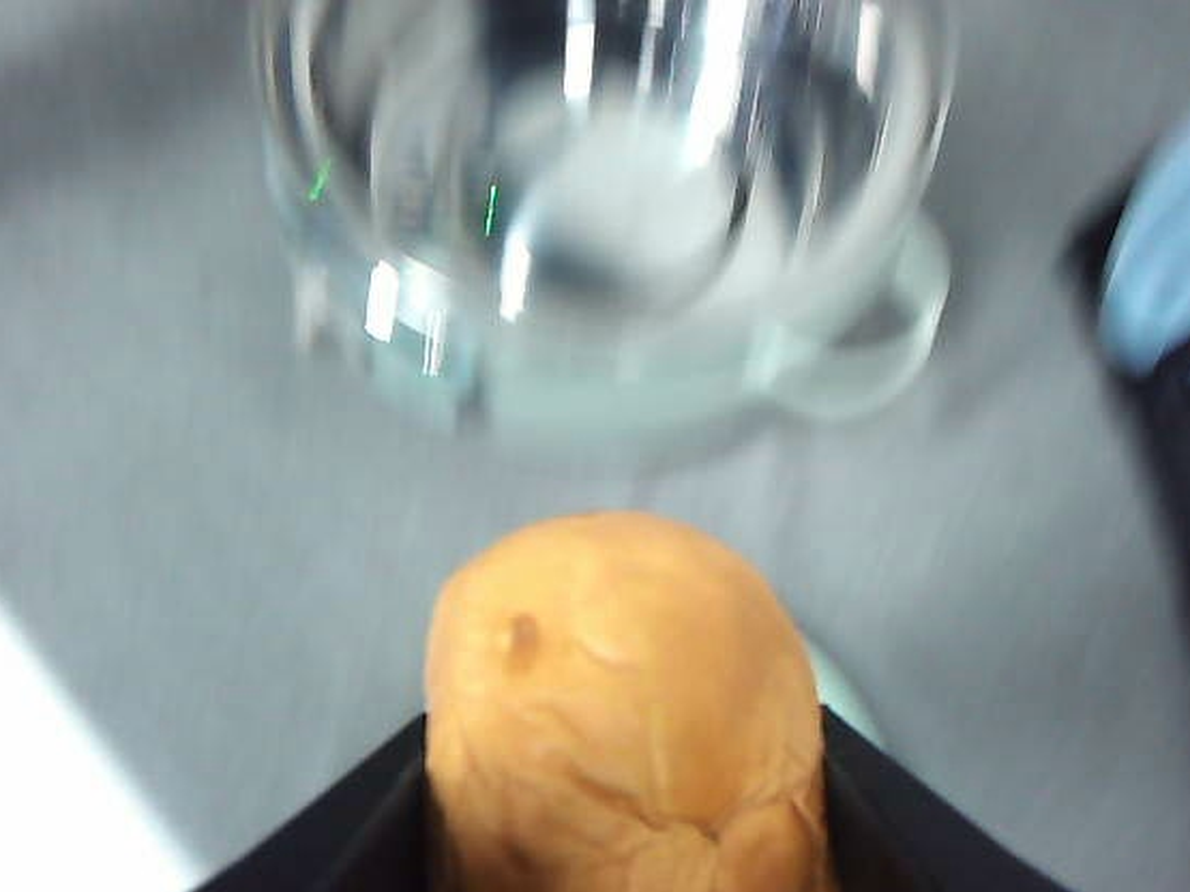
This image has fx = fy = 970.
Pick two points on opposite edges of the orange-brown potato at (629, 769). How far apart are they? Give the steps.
Physical span ≈ 4.4 cm
Endpoints: (427, 769), (822, 769)
Span in the image = 822 - 427 = 395 px
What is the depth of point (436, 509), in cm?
43.0
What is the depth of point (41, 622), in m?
0.408
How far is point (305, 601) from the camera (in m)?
0.417
